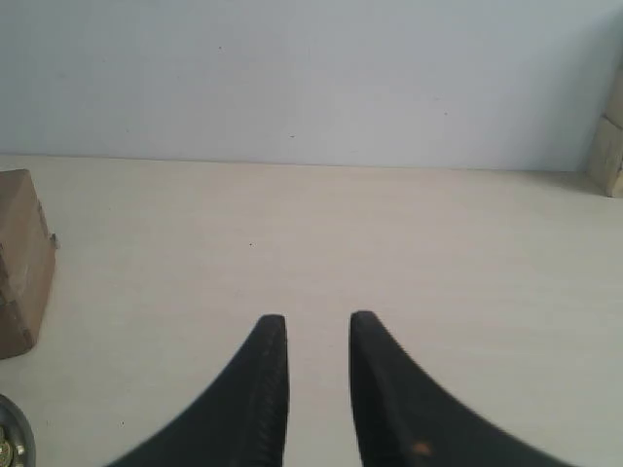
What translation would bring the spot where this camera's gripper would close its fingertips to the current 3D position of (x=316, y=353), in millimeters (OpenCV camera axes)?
(4, 76, 258)

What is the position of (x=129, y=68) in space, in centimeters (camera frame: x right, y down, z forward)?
(-24.0, -19.5, 64.5)

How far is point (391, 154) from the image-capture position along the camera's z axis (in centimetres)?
66.9

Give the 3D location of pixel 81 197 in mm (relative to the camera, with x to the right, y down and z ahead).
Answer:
(-287, -21, 607)

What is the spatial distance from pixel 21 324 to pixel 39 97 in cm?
43.2

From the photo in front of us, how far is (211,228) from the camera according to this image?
0.542m

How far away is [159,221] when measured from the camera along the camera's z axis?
0.556m

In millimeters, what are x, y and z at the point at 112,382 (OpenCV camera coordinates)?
(-145, 124, 356)

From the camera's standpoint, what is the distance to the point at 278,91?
639 mm

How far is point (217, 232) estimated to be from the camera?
1.758 feet

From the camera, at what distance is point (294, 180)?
2.128 ft

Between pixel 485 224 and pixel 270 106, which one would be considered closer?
pixel 485 224

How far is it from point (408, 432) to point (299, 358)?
31.7cm

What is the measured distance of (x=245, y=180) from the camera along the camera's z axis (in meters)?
0.648

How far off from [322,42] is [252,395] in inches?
22.72

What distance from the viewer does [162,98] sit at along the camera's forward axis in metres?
0.662

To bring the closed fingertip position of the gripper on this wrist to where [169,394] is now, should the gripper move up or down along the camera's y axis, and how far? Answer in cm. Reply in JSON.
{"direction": "down", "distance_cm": 9.5}

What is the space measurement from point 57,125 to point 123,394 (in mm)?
497

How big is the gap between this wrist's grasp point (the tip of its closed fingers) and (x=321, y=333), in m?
0.284

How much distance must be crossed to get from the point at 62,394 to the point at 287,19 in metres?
0.467

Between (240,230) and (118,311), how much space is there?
0.527ft

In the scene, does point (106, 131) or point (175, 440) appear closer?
point (175, 440)

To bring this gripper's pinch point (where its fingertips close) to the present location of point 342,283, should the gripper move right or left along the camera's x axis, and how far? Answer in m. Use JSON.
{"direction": "right", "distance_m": 0.029}

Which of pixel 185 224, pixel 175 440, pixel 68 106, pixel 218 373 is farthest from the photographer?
pixel 68 106

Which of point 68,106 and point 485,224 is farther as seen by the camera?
point 68,106

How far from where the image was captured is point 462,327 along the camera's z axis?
401mm

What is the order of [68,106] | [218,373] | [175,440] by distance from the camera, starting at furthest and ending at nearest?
[68,106]
[218,373]
[175,440]
